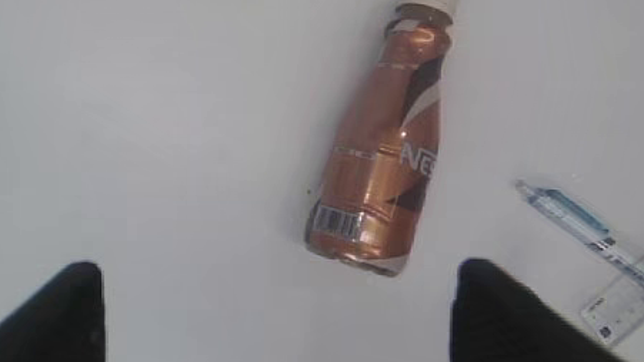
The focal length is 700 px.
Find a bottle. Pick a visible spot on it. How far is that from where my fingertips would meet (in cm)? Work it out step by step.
Where the fingertips would meet: at (278, 311), depth ≈ 12.0 cm
Bottle: at (364, 217), depth ≈ 35.9 cm
Forward = object depth − fingertip depth = 35.9 − 12.0 = 23.9 cm
Right of the fingertips ≈ 4.9 cm
Down from the fingertips ≈ 1.5 cm
Distance = √(forward² + right² + down²) = √(23.9² + 4.9² + 1.5²) = 24.4 cm
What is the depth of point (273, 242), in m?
0.413
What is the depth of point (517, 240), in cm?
41.7
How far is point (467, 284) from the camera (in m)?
0.110
